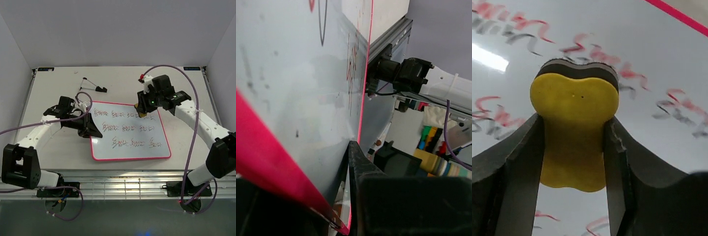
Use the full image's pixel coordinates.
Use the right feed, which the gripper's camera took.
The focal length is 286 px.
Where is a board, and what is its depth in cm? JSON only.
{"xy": [681, 47], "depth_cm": 25.7}
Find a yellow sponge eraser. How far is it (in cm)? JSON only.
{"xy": [572, 105], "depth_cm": 12.8}
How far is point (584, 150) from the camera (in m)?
0.14
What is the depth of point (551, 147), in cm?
13.9
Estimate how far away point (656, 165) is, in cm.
8.3
